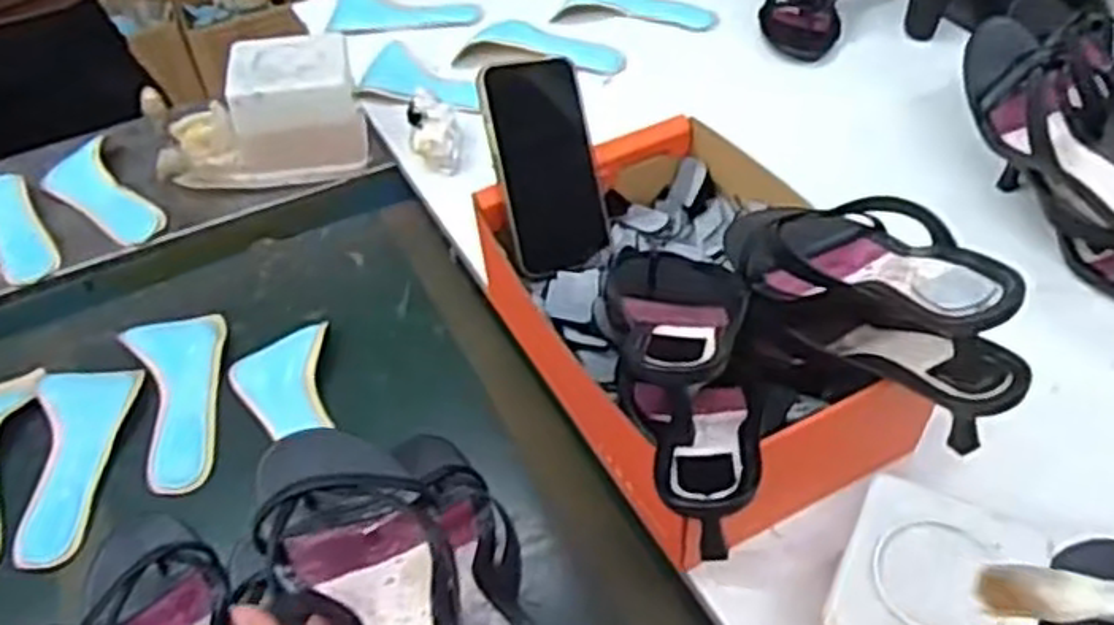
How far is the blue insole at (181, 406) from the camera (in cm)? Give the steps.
Opposite edges: (162, 321), (195, 490)
Real size across the line of sight ≈ 13.7 cm
Apparent size = √((195 − 162)² + (490 − 321)²) = 172 px
Focal length ≈ 960 px
Distance = focal length × real size / apparent size = 960 × 13.7 / 172 = 76.5 cm
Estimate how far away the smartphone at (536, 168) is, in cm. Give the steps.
Opposite edges: (522, 61), (568, 270)
Real size across the line of sight ≈ 16.0 cm
Apparent size = √((568 − 522)² + (270 − 61)²) = 214 px
Distance = focal length × real size / apparent size = 960 × 16.0 / 214 = 71.8 cm
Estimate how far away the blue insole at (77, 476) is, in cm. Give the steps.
Opposite edges: (95, 372), (20, 569)
Real size across the line of sight ≈ 16.0 cm
Apparent size = √((95 − 20)² + (569 − 372)²) = 211 px
Distance = focal length × real size / apparent size = 960 × 16.0 / 211 = 72.8 cm
